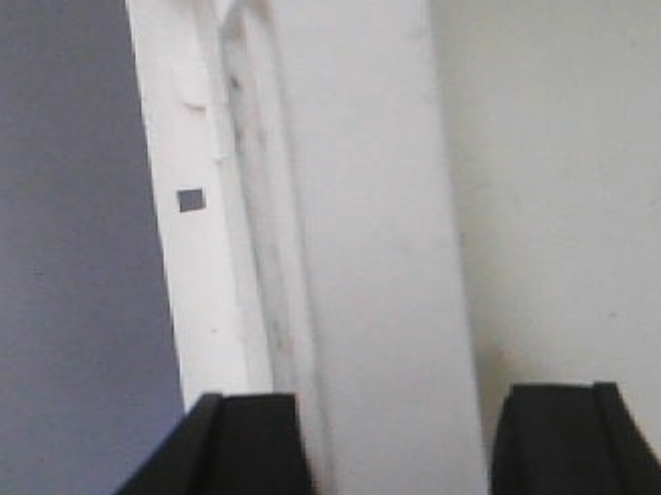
Question: Tell me whether pixel [645, 257] is closer to the camera than pixel [209, 465]. Write 1 for yes and 0 for no.
Answer: 0

Question: Tell me whether pixel [411, 3] is closer to the camera than pixel [467, 219]. Write 1 for yes and 0 for no.
Answer: 1

Question: Tell me the distance from the viewpoint to pixel [463, 431]. Tell me briefly.
Answer: It's roughly 0.090 metres from the lens.

Question: What's the camera depth reading for pixel [304, 251]? Tell me briefly.
Answer: 0.092 metres, roughly.

Question: How far does pixel [399, 281] lie from the point of view of this shot? Tell me briefly.
Answer: The depth is 0.091 metres.

Question: In three-dimensional space, how far apart are pixel [209, 465] and pixel [467, 219]? Tell me briefly.
Answer: They're about 0.251 metres apart.

